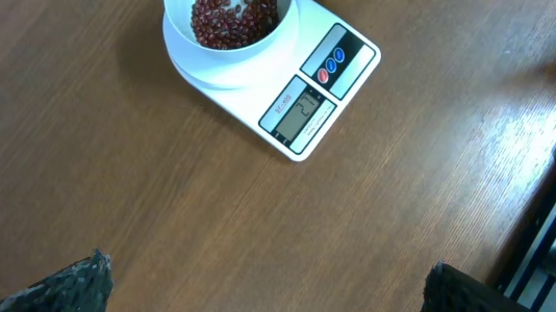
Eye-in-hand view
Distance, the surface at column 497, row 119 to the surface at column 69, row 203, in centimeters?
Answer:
I get 47.6 centimeters.
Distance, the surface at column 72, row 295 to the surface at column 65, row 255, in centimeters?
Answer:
I get 34.6 centimeters.
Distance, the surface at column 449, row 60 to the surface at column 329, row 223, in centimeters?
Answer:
I get 22.4 centimeters.
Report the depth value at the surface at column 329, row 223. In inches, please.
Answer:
It's roughly 13.9 inches from the lens.
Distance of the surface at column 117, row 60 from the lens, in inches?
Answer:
Maybe 15.6 inches.
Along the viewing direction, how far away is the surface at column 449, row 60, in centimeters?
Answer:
Maybe 37.7 centimeters.
